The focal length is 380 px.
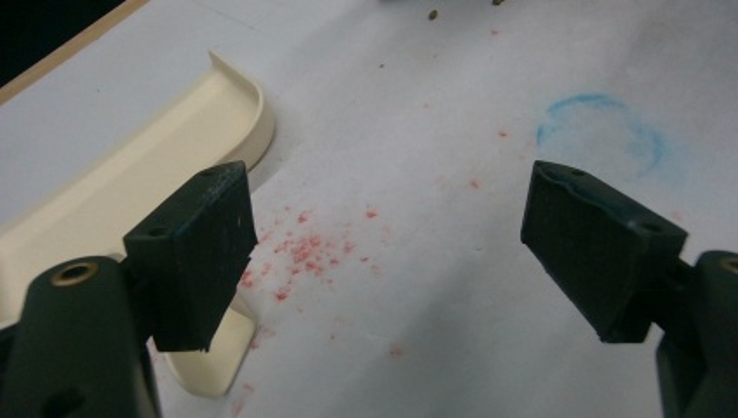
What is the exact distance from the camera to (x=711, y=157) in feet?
0.453

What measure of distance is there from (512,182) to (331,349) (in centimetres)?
9.7

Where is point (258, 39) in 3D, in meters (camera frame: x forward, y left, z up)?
(0.263, 0.076, 0.118)

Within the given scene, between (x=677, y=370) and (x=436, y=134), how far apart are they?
5.22 inches

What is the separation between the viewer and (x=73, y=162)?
24.4 cm

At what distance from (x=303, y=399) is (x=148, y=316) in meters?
0.078

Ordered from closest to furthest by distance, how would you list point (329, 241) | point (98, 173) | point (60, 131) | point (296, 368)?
1. point (296, 368)
2. point (329, 241)
3. point (98, 173)
4. point (60, 131)

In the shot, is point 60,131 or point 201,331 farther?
point 60,131

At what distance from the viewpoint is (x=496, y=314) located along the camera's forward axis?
130 mm

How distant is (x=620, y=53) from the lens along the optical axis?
17.3 cm

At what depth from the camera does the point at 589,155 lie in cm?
15.1

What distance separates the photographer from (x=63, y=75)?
0.314 meters

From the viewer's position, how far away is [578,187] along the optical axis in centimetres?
8.3

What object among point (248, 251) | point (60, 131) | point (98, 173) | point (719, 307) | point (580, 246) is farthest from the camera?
point (60, 131)

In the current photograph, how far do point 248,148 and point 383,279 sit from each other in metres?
0.096

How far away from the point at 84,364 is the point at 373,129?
15.6 centimetres

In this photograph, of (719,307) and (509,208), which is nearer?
(719,307)

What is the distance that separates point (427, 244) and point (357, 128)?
7.6 cm

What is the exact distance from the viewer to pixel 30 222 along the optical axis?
0.220m

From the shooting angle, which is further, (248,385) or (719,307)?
(248,385)

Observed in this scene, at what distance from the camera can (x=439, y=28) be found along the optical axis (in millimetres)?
216

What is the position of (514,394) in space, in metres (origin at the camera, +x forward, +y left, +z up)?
(0.117, -0.046, -0.058)

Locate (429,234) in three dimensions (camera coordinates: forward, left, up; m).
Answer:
(0.152, -0.025, -0.010)
